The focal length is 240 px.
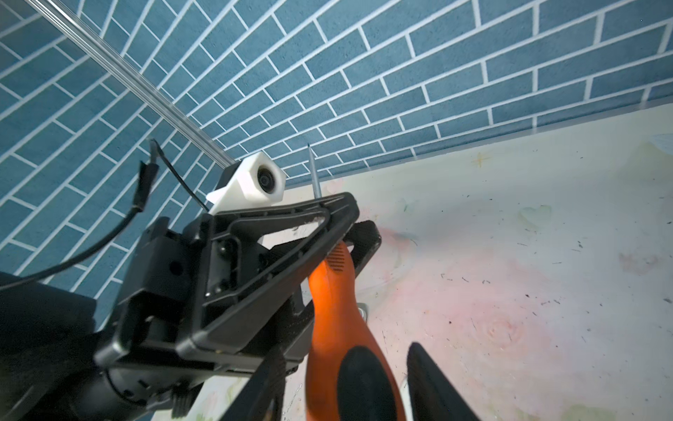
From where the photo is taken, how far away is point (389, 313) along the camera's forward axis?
1.211ft

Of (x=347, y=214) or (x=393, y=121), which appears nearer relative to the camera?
(x=347, y=214)

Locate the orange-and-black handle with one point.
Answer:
[338, 310]

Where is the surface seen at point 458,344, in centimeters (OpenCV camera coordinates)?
(14.7, 14.6, 30.0)

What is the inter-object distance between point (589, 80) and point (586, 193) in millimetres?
167

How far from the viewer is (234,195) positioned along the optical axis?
0.174 meters

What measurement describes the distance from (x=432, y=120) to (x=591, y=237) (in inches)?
11.85

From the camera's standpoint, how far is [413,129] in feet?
1.639

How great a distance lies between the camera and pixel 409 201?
46.5 centimetres

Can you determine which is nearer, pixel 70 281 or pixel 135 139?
pixel 70 281

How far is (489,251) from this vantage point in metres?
0.339

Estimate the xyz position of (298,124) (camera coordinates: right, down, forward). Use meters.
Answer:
(-0.106, -0.219, 0.578)

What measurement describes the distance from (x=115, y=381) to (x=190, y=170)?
2.276 ft

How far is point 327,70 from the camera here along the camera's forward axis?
44.8cm

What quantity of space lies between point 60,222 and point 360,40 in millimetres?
681

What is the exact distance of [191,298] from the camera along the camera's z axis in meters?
0.103

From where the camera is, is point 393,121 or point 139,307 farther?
point 393,121

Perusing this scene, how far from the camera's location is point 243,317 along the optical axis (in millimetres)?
97
